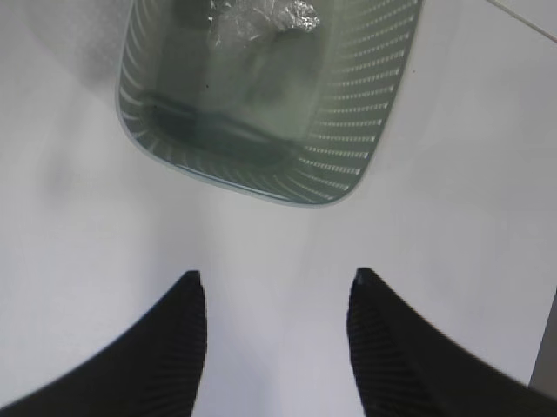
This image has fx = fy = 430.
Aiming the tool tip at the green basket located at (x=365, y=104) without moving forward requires 6.4 cm to the right and 0.8 cm up.
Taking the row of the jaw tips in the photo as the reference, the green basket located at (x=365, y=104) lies above it.
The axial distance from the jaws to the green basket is 18.4 cm.
